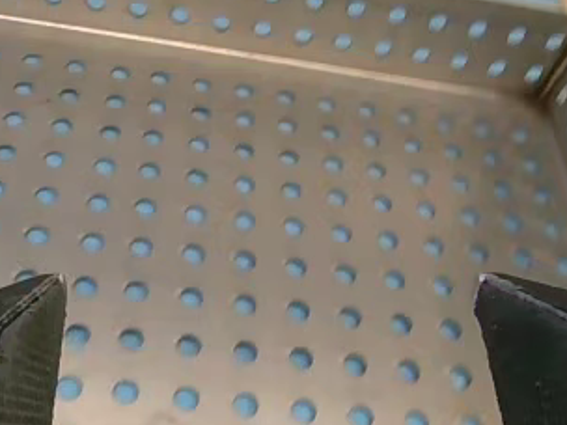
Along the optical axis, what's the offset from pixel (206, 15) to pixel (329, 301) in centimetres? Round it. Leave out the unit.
-6
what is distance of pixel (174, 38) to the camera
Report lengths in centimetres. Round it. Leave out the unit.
29
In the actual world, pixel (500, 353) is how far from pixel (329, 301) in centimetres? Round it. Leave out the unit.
13
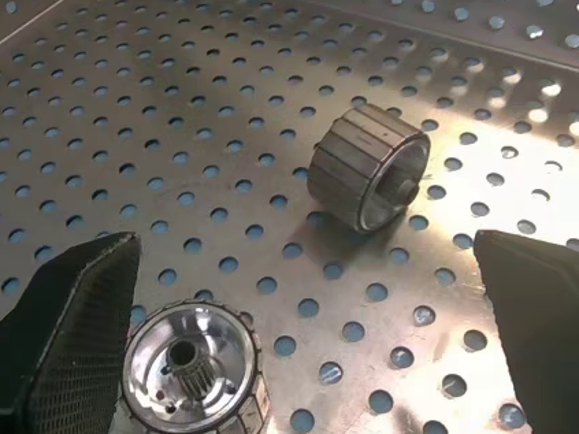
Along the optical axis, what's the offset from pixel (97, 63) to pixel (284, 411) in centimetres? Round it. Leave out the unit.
-12
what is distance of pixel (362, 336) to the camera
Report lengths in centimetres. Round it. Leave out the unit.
17
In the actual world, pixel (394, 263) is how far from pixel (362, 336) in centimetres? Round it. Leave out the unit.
3
